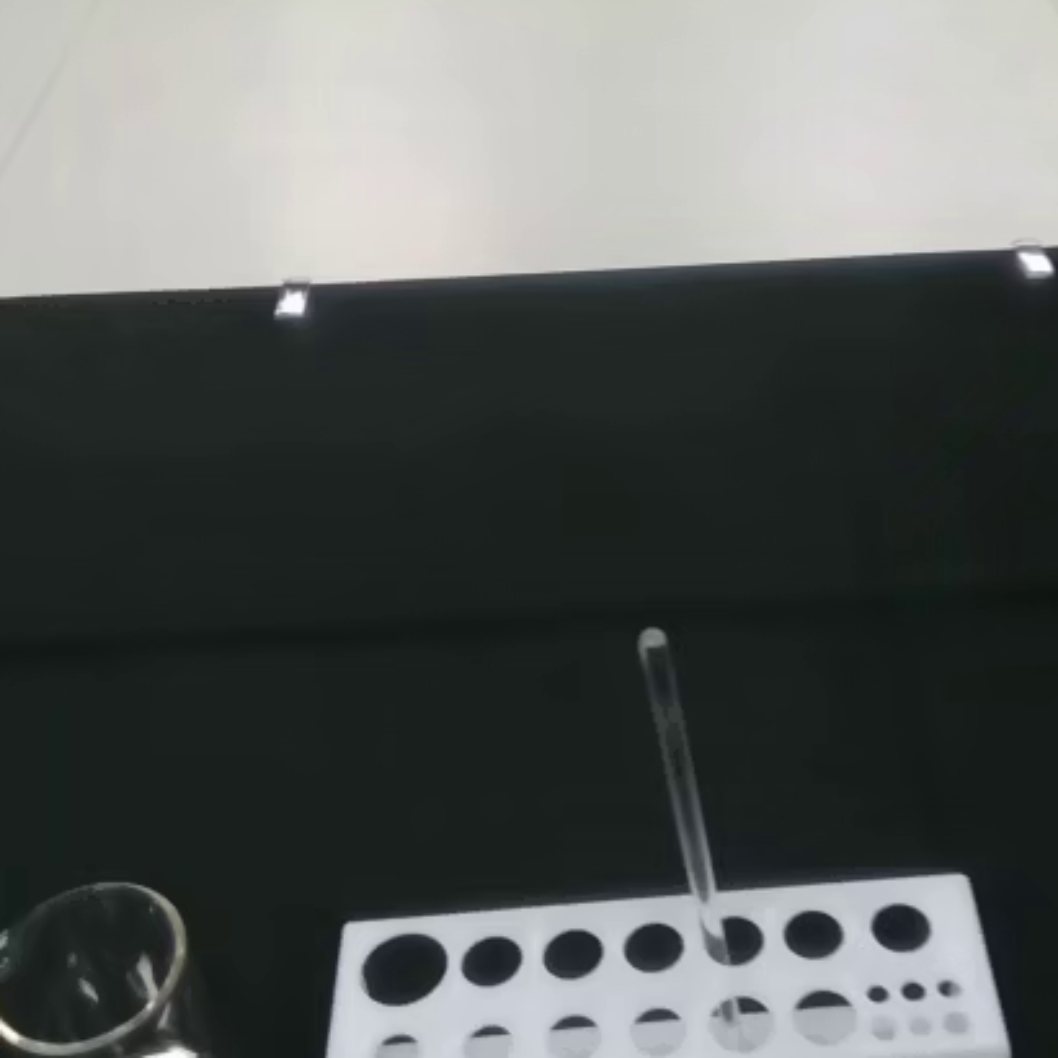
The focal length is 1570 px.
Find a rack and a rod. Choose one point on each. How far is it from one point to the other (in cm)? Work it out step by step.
Rack: at (679, 994), depth ~ 54.5 cm
Rod: at (679, 790), depth ~ 49.6 cm
Gap across the image ~ 7.9 cm
Depth gap = 54.5 - 49.6 = 4.9 cm
Distance = sqrt(gap across the image**2 + depth gap**2) = sqrt(7.9**2 + 4.9**2) = 9.3 cm
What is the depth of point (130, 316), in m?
1.029
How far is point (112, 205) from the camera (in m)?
2.532
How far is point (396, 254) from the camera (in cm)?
242.6
